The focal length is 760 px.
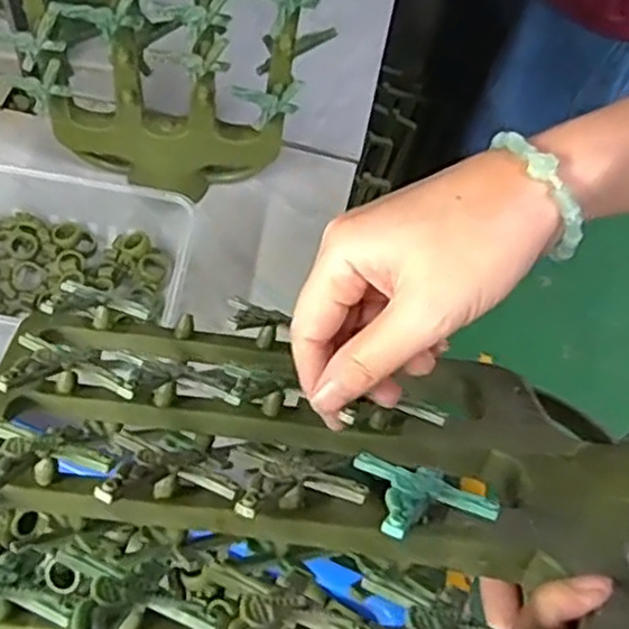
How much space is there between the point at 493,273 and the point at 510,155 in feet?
0.153

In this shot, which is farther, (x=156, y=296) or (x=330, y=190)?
(x=330, y=190)

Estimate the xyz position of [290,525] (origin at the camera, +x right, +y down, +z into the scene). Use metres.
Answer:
(-0.011, 0.088, 0.320)

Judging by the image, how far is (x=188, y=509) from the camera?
314 mm

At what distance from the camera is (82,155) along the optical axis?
27.76 inches

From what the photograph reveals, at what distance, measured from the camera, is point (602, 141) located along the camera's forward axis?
11.88 inches

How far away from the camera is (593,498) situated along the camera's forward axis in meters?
0.352

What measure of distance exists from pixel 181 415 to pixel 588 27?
2.844 feet

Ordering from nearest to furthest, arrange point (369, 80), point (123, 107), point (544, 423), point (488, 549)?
point (488, 549)
point (544, 423)
point (123, 107)
point (369, 80)

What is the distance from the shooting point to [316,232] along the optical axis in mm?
748

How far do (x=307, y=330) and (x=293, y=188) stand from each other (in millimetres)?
447

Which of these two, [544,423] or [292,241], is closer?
[544,423]

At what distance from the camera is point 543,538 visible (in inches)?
13.08

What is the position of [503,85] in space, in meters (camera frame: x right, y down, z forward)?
(0.272, -0.335, 1.165)

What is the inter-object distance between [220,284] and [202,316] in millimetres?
43

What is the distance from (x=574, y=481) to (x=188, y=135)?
44.7 centimetres

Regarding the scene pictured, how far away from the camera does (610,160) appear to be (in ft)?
0.987

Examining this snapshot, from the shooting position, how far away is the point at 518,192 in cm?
29.7

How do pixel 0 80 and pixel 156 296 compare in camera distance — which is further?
pixel 0 80

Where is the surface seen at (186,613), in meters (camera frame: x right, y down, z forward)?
(-0.042, 0.098, 0.245)

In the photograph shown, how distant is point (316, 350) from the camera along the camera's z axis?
33.6 cm

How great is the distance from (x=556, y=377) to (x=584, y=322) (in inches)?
4.99

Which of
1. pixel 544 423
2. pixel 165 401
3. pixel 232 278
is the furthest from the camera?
pixel 232 278
